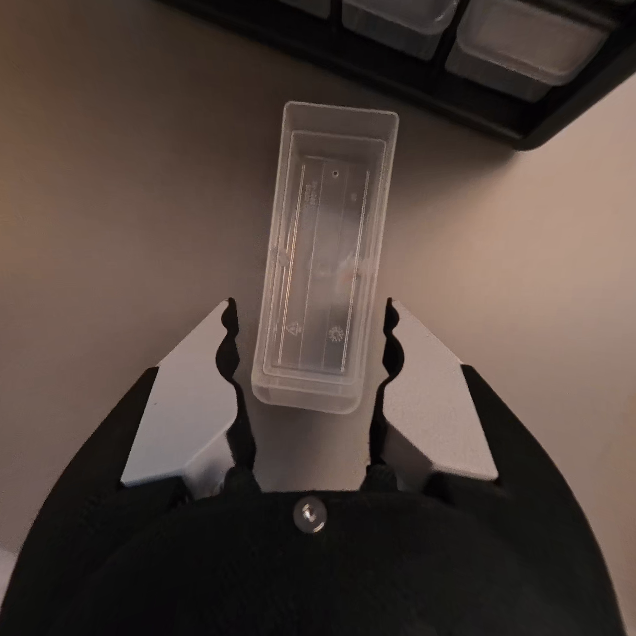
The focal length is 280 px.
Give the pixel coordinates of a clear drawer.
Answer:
[327, 256]

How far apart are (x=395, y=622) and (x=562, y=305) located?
201mm

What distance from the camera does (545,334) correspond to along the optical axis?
0.174 meters

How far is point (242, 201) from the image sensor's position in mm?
176

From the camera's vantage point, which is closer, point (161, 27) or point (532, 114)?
point (532, 114)

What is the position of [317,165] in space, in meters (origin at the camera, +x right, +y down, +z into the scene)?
(-0.001, -0.095, 0.175)

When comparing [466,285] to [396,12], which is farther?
[466,285]

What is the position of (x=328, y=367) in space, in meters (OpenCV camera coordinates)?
(0.006, 0.032, 0.176)

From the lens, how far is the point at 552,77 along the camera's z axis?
4.86 inches

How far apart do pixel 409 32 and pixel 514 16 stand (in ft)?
0.154

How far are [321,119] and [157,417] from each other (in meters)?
0.182

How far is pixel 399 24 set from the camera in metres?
0.139

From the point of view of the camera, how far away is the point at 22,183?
0.177 meters

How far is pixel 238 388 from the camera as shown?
0.081 m

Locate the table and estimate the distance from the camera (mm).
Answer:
(109, 206), 176 mm

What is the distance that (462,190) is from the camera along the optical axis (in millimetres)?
174

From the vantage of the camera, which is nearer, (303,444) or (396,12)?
(396,12)

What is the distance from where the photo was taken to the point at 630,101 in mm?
171

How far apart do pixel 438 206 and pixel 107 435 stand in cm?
19.2
